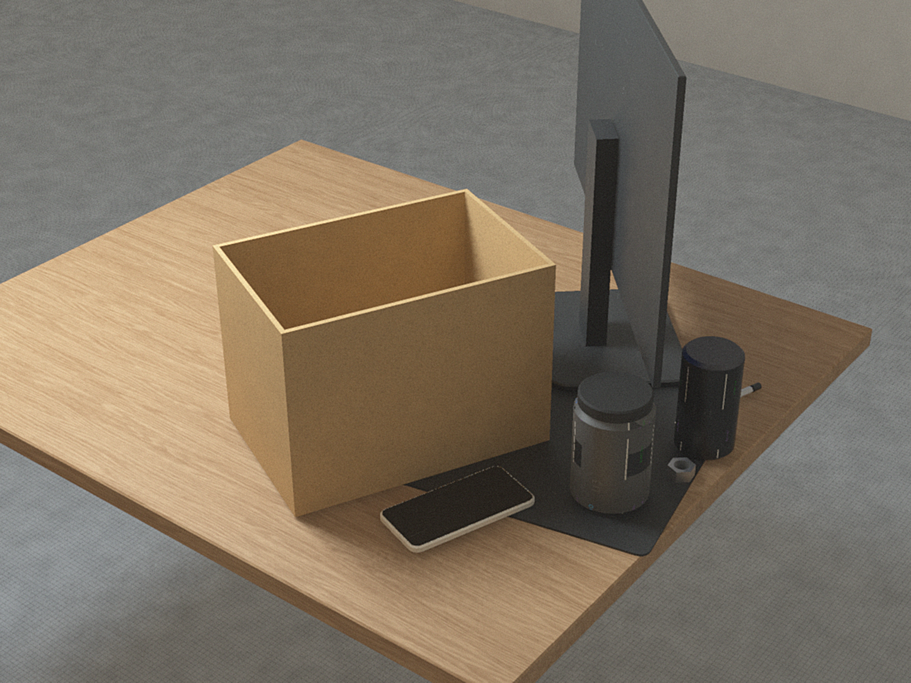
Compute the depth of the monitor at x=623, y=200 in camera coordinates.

1.6 m

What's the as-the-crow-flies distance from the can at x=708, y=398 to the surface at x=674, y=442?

0.1 m

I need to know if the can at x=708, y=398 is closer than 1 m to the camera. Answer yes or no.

no

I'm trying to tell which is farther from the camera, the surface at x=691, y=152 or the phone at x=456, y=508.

the surface at x=691, y=152

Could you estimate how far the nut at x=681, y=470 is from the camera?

1.6 m

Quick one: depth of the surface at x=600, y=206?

1.7 m

